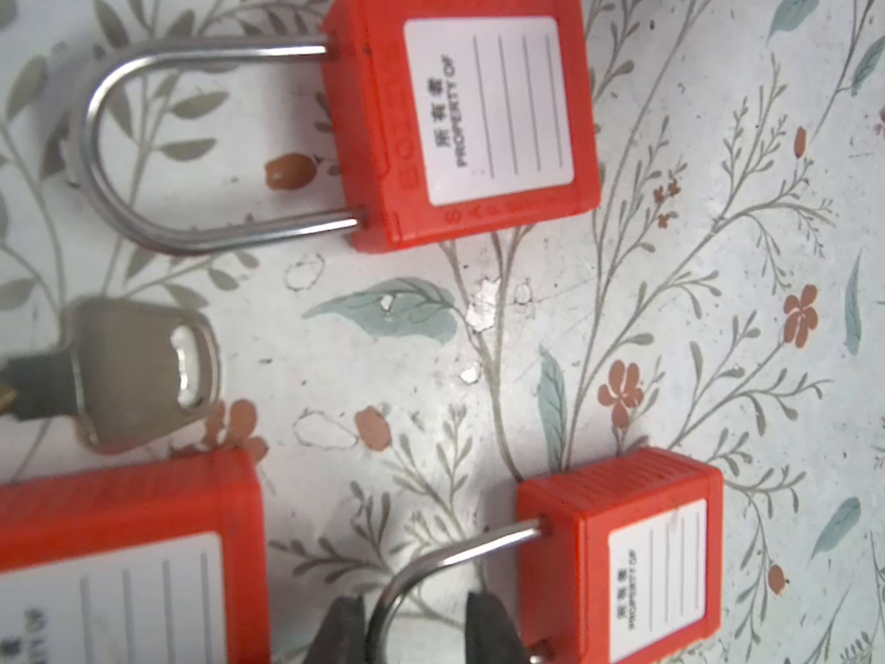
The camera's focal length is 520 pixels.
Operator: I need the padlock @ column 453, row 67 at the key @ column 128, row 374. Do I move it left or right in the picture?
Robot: Left
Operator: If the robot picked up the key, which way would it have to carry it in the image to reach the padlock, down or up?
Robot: Up
